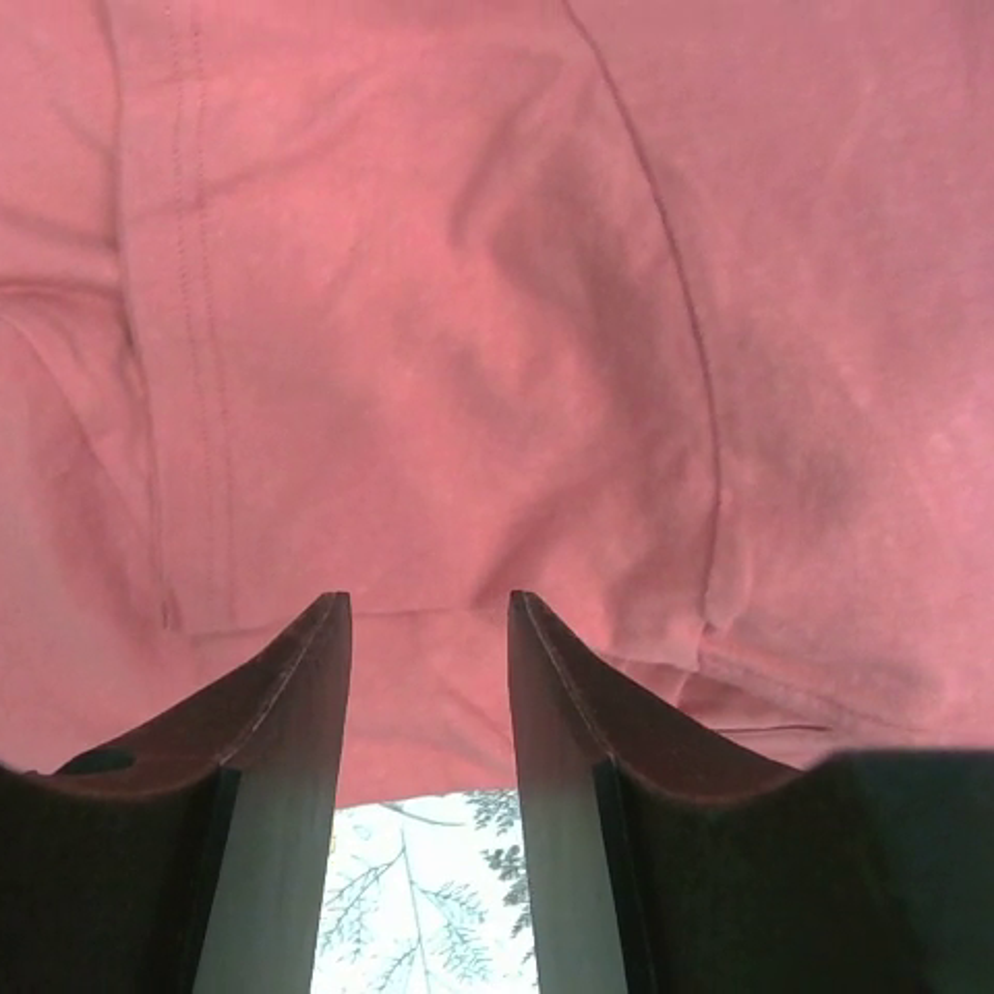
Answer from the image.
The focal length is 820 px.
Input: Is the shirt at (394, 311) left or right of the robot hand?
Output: left
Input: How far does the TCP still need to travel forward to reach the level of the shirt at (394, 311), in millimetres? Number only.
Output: 114
